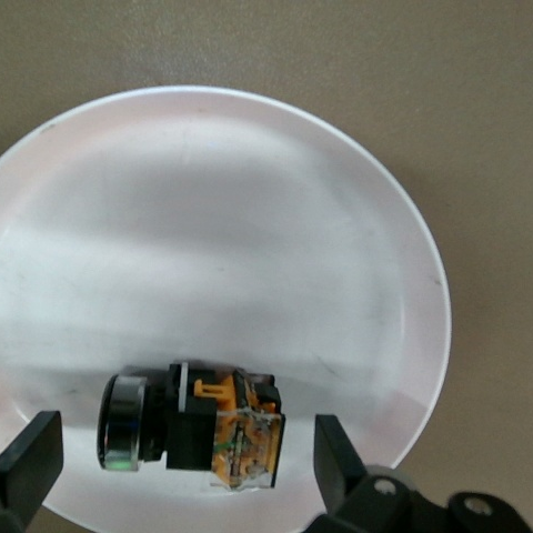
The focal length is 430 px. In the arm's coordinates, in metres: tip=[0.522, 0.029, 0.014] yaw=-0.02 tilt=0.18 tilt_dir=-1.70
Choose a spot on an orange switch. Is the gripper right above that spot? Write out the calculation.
Orange switch: pixel (190, 429)
Going straight down, the gripper lands at: (192, 424)
Offset right in the image ~ 0.001 m
Offset up in the image ~ 0.006 m
Image right, in the arm's axes = (cos(yaw), sin(yaw)) = (cos(-0.02), sin(-0.02)) = (1.000, -0.020)
Image up, in the arm's axes = (-sin(yaw), cos(yaw)) = (0.020, 1.000)
Move = offset right * image right + offset up * image up = 0.001 * (1.000, -0.020) + 0.006 * (0.020, 1.000) = (0.001, 0.006) m
Goal = tip + move = (0.522, 0.029) + (0.001, 0.006) = (0.523, 0.035) m
Distance to move = sqrt(0.001**2 + 0.006**2) = 0.006 m
Lined up (within 0.02 m)? 0.006 < 0.02, so yes
